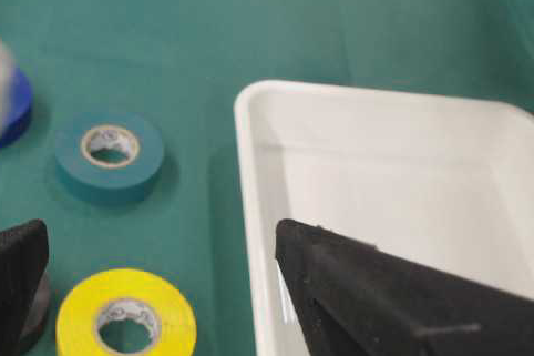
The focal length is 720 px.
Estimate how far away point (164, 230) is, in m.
0.448
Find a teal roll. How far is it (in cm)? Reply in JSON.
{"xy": [109, 153], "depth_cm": 47.8}
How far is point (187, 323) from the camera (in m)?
0.387
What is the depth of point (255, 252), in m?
0.396
